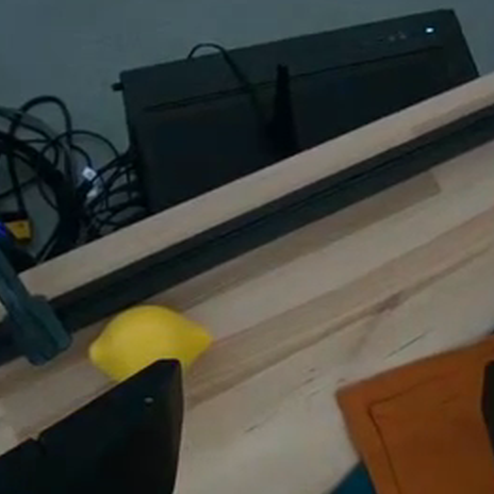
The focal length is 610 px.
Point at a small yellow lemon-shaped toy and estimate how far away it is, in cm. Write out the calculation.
Location: (149, 336)
Endpoints: (90, 350), (205, 330)
Span in pixels = sqrt((205 - 90)^2 + (350 - 330)^2) = 117 px
Actual span: about 6.0 cm
Distance from the camera = focal length * actual span / span in pixels = 610 * 6.0 / 117 = 31.3 cm
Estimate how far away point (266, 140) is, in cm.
74.7
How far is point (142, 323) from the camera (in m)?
0.31
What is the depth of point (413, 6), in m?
1.36
